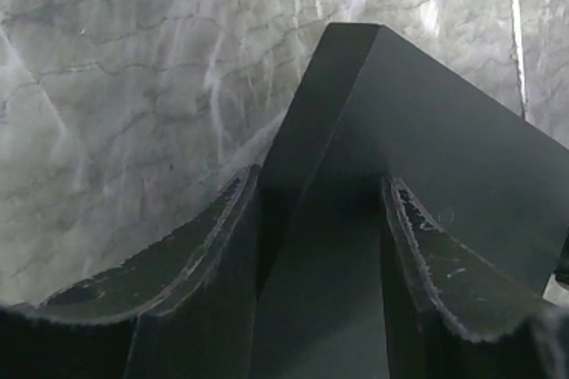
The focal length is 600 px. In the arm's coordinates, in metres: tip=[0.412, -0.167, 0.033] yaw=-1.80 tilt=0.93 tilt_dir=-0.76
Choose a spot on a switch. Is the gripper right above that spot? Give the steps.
Switch: pixel (460, 161)
Where the gripper would land: (326, 190)
Gap right in the image ≈ 0.036 m
Gap up in the image ≈ 0.005 m
Image right, in the arm's axes = (cos(yaw), sin(yaw)) = (cos(-1.80), sin(-1.80)) = (-0.227, -0.974)
Image up, in the arm's axes = (-sin(yaw), cos(yaw)) = (0.974, -0.227)
Move = gap right × image right + gap up × image up = 0.036 × (-0.227, -0.974) + 0.005 × (0.974, -0.227) = (-0.003, -0.036) m
Goal = tip + move = (0.412, -0.167) + (-0.003, -0.036) = (0.409, -0.203) m
Distance to move = √((-0.003)² + (-0.036)²) = 0.036 m
Lined up (within 0.02 m)? 0.036 ≥ 0.02, so no
